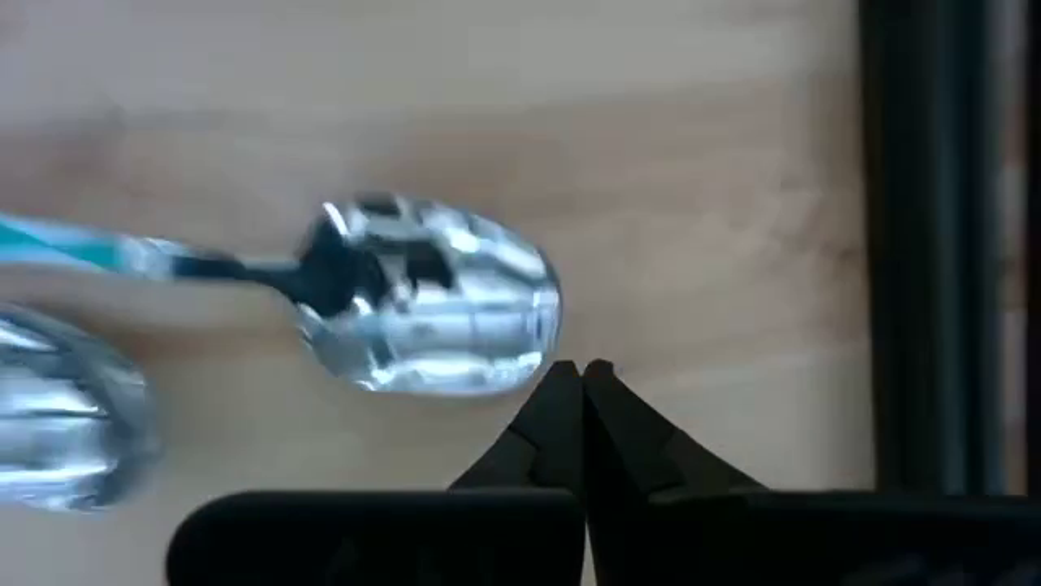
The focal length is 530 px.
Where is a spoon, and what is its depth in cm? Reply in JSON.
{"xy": [77, 420], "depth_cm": 9.4}
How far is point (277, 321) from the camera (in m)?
0.111
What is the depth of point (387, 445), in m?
0.119
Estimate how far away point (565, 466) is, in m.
0.064
